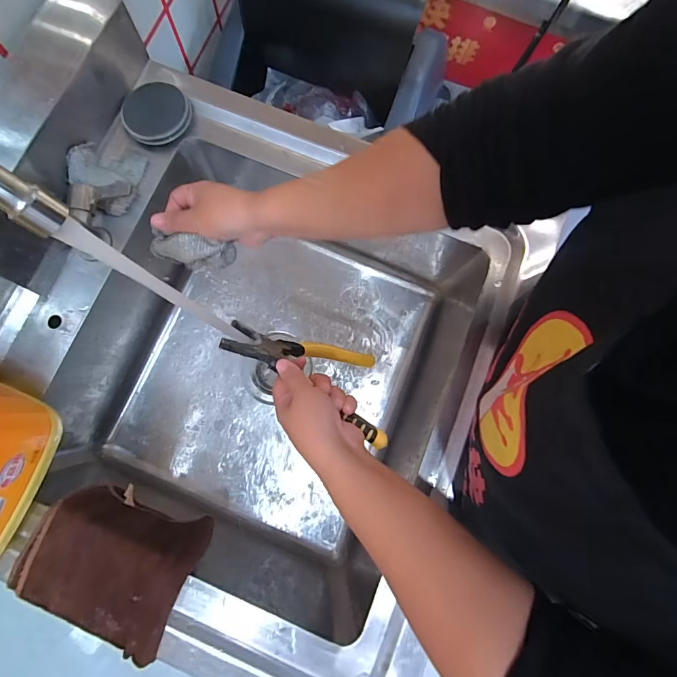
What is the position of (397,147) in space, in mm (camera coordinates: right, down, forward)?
(46, -153, 307)

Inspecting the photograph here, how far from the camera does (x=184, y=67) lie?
0.62m

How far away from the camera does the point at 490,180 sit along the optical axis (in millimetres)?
282

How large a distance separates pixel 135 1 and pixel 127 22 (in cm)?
15.8

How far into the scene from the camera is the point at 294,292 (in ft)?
2.18

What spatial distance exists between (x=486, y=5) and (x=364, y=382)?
61.8cm

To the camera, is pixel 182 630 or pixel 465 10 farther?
pixel 465 10

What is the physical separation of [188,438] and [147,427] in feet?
0.22

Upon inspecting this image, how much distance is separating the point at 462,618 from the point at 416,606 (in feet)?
0.10

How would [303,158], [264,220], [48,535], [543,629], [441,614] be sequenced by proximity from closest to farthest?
[543,629]
[441,614]
[264,220]
[48,535]
[303,158]

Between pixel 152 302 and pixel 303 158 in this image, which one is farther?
pixel 152 302

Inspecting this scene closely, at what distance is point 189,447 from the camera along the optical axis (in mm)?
623

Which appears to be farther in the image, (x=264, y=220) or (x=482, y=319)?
(x=482, y=319)

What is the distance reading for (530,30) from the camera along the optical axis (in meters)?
0.60

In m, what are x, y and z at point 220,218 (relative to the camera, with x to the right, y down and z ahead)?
(-0.114, -0.117, 0.368)

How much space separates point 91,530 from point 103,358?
0.21 metres

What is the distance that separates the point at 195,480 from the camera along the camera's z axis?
613 millimetres

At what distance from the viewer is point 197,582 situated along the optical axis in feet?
1.38

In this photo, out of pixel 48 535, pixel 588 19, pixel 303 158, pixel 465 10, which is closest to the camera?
pixel 48 535

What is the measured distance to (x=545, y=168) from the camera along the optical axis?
0.879ft

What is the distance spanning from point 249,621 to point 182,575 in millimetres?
81

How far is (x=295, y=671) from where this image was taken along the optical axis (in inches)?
16.26

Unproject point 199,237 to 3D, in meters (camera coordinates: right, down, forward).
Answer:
(-0.142, -0.105, 0.389)
